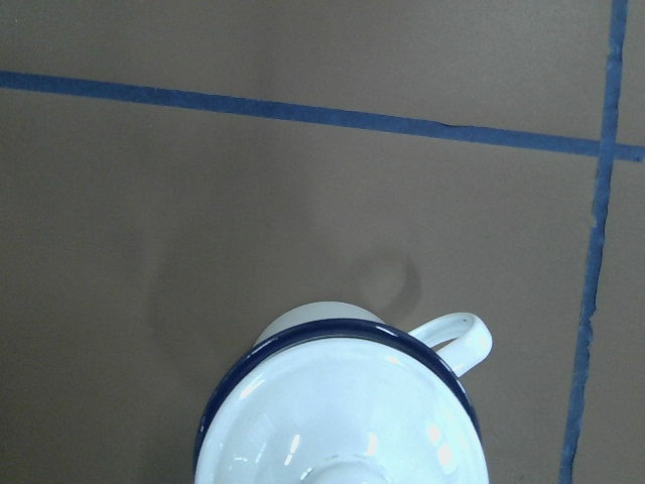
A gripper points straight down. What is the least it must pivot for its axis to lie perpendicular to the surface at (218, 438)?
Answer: 21°.
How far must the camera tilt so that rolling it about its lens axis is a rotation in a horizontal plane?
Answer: 2°.
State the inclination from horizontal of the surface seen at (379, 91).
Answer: 0°.
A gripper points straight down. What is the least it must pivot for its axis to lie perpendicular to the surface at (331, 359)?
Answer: 29°.
